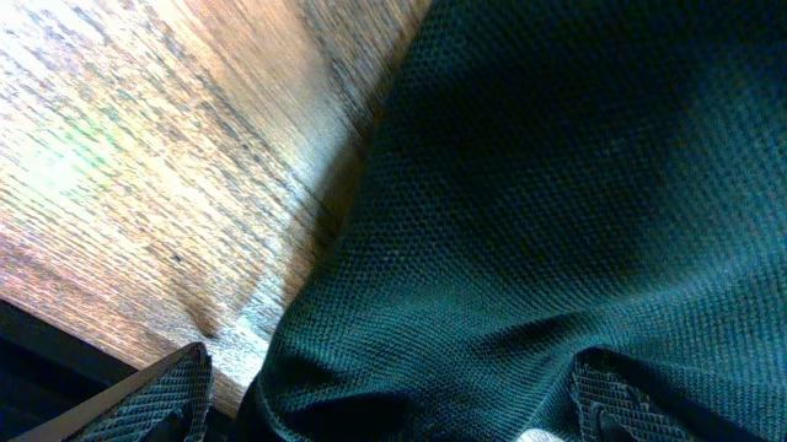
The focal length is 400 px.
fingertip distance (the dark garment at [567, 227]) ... 2.2 inches
